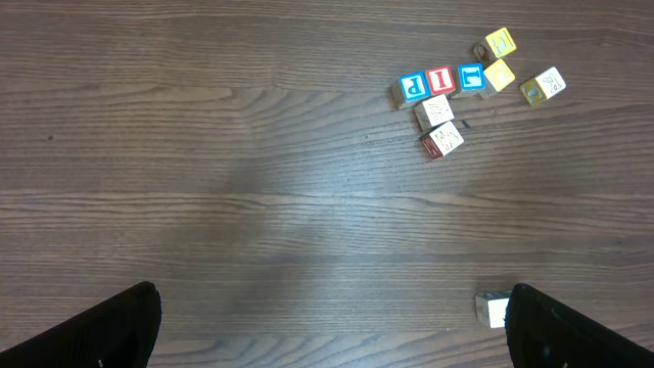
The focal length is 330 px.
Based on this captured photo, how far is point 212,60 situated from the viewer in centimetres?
38.5

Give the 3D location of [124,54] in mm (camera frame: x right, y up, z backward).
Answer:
(-233, 149, -376)

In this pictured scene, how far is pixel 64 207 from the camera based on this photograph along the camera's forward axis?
358 mm

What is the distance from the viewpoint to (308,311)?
0.378 metres

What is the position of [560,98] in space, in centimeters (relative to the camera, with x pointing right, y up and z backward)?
(30.2, 11.2, -42.8)

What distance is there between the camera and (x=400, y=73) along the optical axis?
16.04 inches

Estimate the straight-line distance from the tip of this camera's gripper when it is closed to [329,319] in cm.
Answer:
30.9

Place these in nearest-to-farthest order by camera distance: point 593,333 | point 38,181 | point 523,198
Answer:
point 593,333
point 38,181
point 523,198

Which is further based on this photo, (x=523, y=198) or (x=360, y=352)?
(x=523, y=198)

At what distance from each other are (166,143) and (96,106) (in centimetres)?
8.7

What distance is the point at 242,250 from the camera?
37.5 centimetres

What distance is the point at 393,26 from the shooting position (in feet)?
1.349

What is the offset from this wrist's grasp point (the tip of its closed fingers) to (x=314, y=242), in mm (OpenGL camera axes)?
(-15, -33, -288)

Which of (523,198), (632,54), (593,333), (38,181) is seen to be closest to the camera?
(593,333)

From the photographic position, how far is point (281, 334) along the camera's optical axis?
37.3 centimetres

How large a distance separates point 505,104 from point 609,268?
248mm

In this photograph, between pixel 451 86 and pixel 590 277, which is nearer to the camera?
pixel 451 86

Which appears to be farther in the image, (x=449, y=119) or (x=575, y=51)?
(x=575, y=51)

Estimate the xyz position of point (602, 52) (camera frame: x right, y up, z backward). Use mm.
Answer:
(366, 176, -438)

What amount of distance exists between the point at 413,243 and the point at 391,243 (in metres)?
0.026

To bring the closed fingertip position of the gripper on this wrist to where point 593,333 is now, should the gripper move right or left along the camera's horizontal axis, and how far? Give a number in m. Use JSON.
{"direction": "right", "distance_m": 0.054}

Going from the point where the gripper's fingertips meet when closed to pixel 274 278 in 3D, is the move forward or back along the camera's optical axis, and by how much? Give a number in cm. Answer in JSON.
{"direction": "forward", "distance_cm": 28.1}

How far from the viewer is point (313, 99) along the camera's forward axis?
0.394m

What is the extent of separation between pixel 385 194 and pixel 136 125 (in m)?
0.296

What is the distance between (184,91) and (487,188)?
1.249 ft

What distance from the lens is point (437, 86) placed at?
37.9 cm

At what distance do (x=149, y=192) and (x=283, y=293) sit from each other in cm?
18.8
